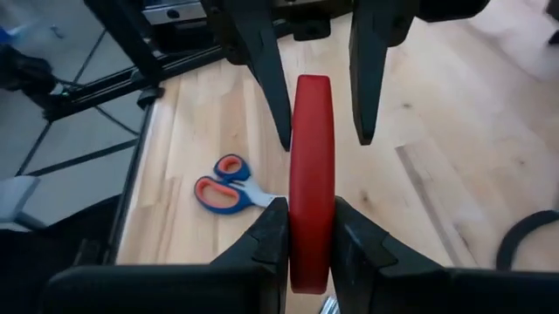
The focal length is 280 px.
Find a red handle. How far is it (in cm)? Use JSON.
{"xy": [311, 175], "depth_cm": 8.6}
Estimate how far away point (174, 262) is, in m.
0.321
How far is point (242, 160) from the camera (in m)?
0.373
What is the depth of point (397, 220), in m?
0.275
